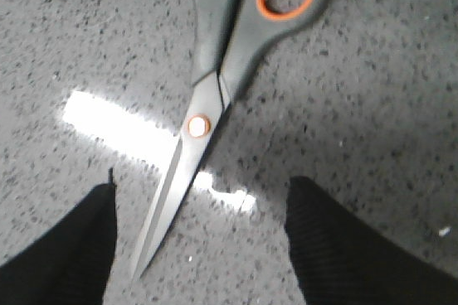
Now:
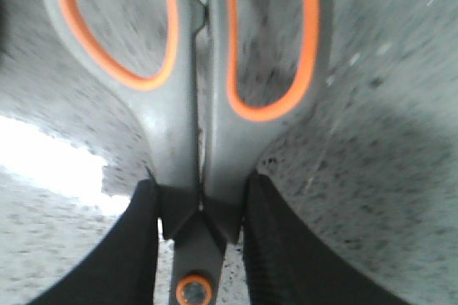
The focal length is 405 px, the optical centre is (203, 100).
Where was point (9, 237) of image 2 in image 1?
[54, 92]
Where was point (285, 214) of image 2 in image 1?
on the gripper
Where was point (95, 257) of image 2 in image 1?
on the gripper
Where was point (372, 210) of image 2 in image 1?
[377, 69]
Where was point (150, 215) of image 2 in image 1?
on the gripper
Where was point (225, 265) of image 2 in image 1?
[232, 120]
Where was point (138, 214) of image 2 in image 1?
on the gripper
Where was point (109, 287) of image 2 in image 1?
on the gripper
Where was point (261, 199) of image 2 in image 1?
on the gripper
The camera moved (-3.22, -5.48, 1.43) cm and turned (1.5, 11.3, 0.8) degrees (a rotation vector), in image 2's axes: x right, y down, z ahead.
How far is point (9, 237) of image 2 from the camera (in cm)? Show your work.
Same point in image 1: (54, 92)
Lens distortion: small
Corrected for the turn = (54, 92) rotated by (-1.5, -11.3, -0.8) degrees = (-45, 105)
Parallax in y = 105 - 237 = -132 px
Pixels from centre = 105 - 100 = 5 px
Depth = (focal length * move down - pixels from centre * move ahead) / parallax = (405 * (-5.48) - 5 * 1.43) / (-132) = (-2219.4 - 7.15) / (-132) = -2226.55 / (-132) = 16.9 cm
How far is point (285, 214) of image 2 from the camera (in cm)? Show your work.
Same point in image 1: it moves with the camera, so can't triangulate
Depth by eye: about 9.2 cm
